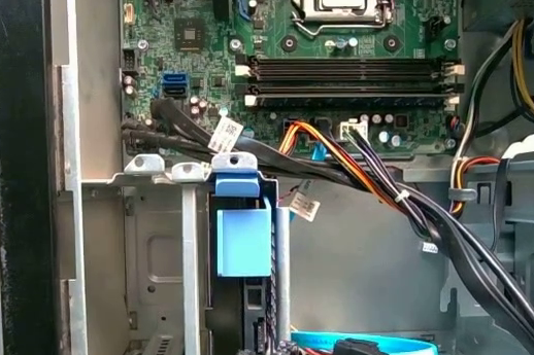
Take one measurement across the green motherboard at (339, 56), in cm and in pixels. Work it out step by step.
Physical size ≈ 24.1 cm
Endpoints: (125, 56), (458, 56)
Size in the image = 458 − 125 = 333 px
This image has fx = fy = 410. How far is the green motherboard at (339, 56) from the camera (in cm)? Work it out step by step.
Distance from the camera = focal length × physical size ÷ size in the image = 410 × 24.1 ÷ 333 = 29.7 cm
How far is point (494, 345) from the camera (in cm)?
26.7
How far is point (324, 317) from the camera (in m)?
0.323
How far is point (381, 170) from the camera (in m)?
0.247
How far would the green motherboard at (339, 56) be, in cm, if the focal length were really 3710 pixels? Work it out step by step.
Distance from the camera = focal length × physical size ÷ size in the image = 3710 × 24.1 ÷ 333 = 268.5 cm
